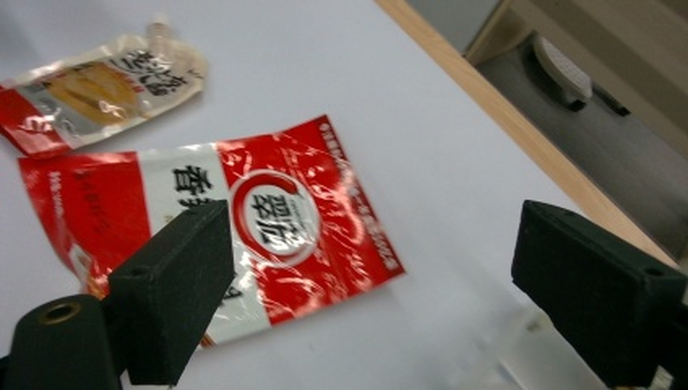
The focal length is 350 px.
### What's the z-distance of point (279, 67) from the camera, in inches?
14.3 in

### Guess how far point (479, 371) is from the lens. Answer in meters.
0.263 m

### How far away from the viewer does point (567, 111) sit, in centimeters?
162.9 cm

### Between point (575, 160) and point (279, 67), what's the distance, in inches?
59.5 in

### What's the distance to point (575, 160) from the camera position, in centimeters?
146.5 cm

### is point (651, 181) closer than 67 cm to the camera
no

